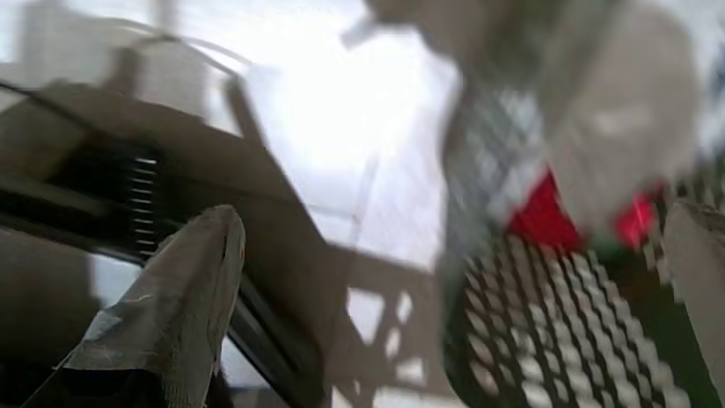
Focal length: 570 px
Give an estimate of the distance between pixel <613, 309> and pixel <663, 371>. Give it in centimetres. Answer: ~8 centimetres.
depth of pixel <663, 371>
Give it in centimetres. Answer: ~42 centimetres.
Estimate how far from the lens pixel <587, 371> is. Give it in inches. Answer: ~16 inches.
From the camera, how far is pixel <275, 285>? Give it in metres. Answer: ~0.62 metres.
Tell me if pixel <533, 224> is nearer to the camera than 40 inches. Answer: Yes.
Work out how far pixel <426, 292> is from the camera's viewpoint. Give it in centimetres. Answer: ~62 centimetres.
